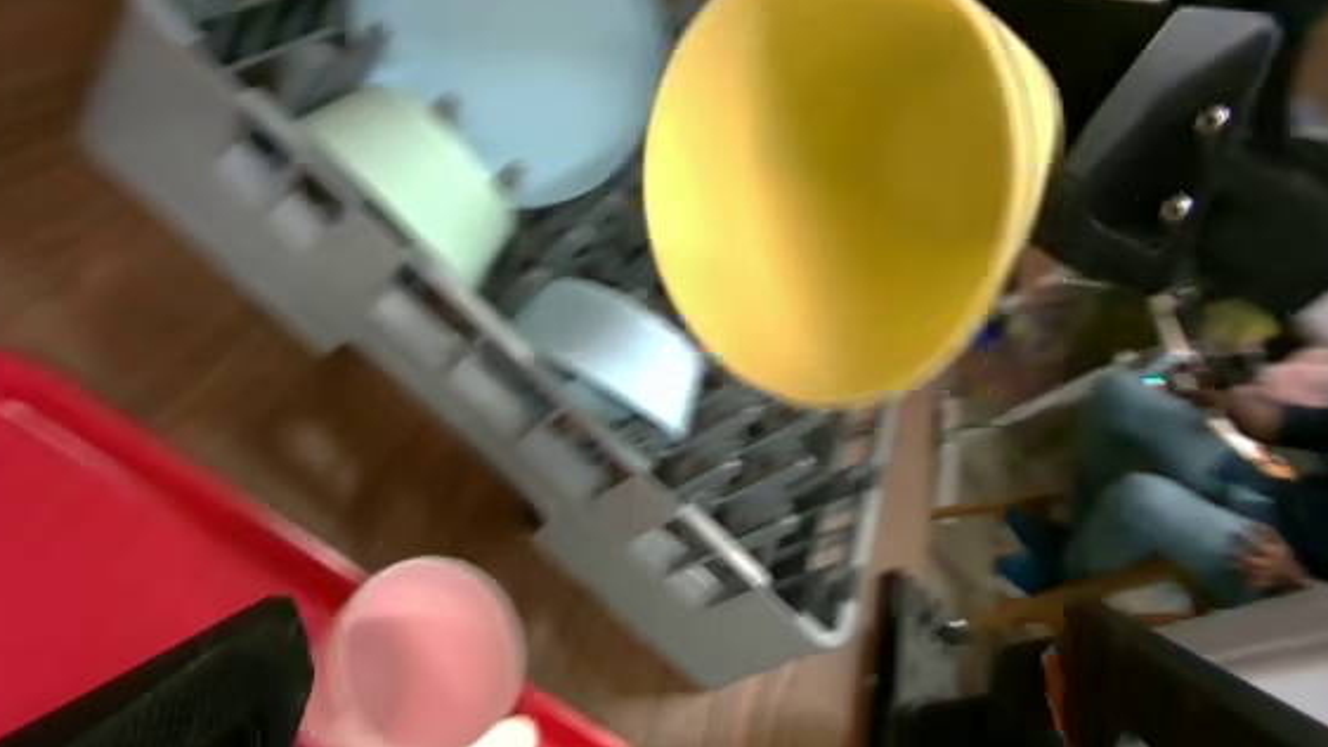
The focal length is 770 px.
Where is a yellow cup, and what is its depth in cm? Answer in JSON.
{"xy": [856, 124], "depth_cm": 14.6}
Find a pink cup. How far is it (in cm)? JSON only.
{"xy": [419, 660], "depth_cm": 34.6}
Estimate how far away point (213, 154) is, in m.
0.354
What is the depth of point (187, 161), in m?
0.361
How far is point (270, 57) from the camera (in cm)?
43.6
